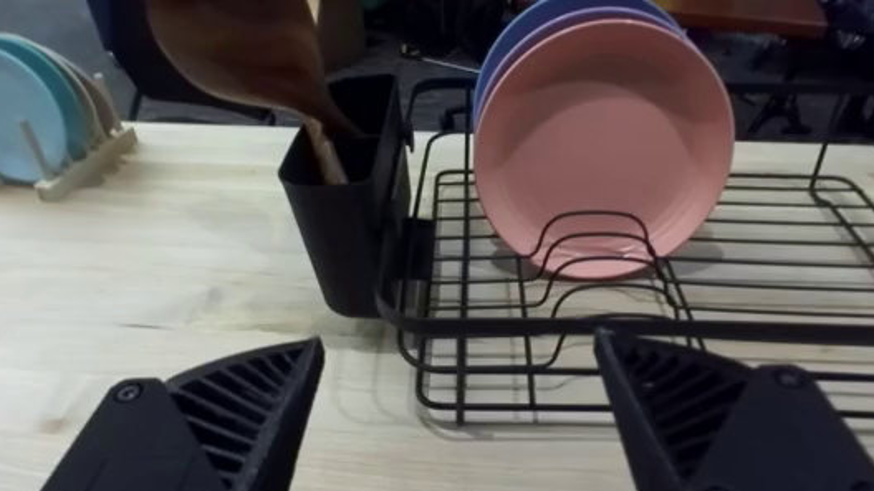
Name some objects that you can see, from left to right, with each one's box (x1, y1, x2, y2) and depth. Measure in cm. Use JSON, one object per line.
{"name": "brown wooden spatula", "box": [147, 0, 359, 184], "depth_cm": 27.8}
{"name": "black utensil holder", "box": [278, 74, 411, 317], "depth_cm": 32.6}
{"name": "pink plate", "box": [473, 18, 735, 279], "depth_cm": 42.2}

